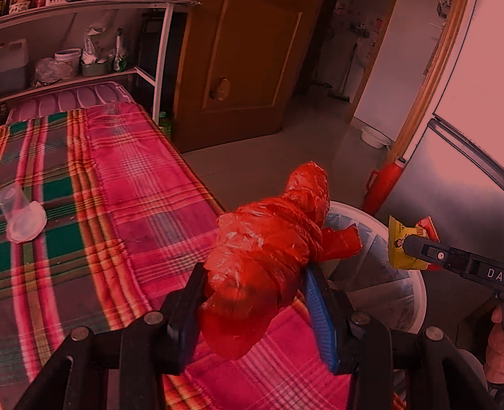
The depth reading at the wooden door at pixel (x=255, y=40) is 42.1 in.
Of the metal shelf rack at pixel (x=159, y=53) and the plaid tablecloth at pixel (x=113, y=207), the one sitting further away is the metal shelf rack.
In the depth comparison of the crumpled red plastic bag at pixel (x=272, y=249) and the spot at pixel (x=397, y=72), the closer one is the crumpled red plastic bag at pixel (x=272, y=249).
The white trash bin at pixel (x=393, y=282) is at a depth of 13.4 in.
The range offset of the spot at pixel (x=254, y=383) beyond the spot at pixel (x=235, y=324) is 1.8 in.
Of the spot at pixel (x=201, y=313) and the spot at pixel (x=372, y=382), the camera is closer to the spot at pixel (x=372, y=382).
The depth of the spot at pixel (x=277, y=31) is 43.7 in.
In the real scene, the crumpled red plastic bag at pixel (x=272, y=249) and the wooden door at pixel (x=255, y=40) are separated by 49.7 in, point to point.
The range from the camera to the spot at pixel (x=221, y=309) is 3.6 in.
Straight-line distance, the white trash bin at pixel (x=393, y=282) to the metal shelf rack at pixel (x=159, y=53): 37.9 in.
